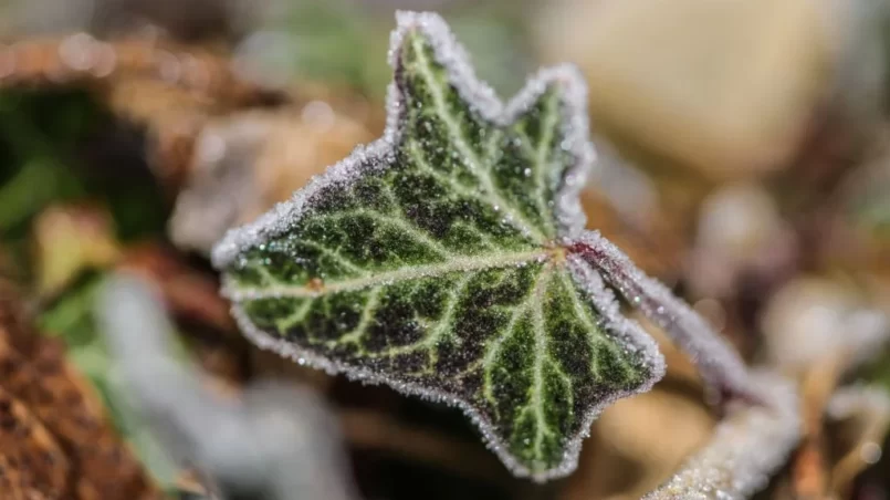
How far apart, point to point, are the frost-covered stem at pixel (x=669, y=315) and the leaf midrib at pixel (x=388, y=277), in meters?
Straight-line distance, the frost-covered stem at pixel (x=669, y=315) to the leaf midrib at pixel (x=388, y=277): 0.019 m.
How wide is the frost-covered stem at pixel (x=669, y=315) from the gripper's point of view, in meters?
For the frost-covered stem at pixel (x=669, y=315), the width is 0.002 m.
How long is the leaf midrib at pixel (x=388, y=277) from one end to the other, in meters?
The estimated length of the leaf midrib at pixel (x=388, y=277) is 0.021 m.
